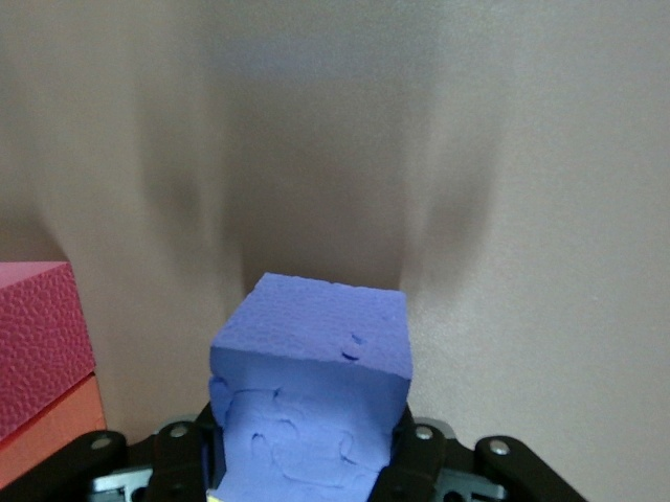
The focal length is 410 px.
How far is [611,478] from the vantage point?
7.49 inches

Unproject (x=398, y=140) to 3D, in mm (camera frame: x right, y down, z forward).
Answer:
(23, -45, 158)

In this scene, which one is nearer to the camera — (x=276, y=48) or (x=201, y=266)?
(x=276, y=48)

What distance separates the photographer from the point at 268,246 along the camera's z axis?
17.8 cm

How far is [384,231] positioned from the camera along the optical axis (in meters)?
0.169

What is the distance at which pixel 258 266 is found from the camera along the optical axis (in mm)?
181

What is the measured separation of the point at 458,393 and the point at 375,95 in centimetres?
13.6

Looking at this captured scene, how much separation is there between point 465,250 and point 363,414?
3.26 inches

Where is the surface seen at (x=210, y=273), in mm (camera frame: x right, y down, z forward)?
(-58, 8, 185)

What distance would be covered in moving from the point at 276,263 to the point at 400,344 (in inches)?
2.91

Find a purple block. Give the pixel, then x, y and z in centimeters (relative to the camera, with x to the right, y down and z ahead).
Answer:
[315, 357], at (-0.6, 2.9, 11.5)

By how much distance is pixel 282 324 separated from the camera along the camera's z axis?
13.1 cm

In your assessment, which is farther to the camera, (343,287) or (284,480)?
(343,287)

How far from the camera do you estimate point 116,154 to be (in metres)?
0.175

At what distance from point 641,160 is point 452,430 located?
0.134 meters

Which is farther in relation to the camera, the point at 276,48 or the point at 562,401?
the point at 562,401

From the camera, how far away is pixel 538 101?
0.148 meters

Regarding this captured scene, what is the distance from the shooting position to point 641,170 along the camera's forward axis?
0.493ft
